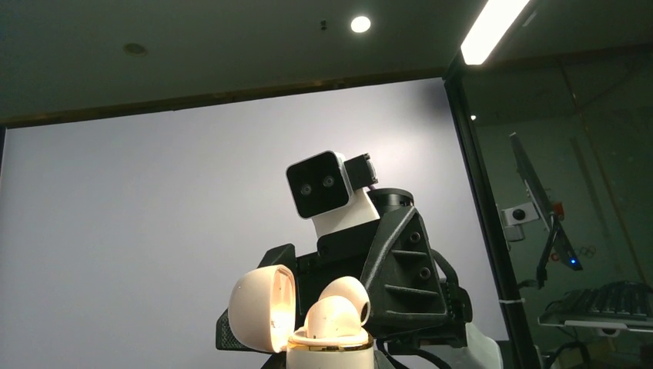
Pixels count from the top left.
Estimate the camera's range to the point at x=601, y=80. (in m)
2.829 metres
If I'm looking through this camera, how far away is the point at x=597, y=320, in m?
0.539 metres
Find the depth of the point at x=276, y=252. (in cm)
20.8 centimetres
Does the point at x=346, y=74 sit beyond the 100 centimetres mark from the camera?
Yes
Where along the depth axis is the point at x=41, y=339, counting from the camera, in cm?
62.2 centimetres
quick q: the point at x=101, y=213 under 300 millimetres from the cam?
No
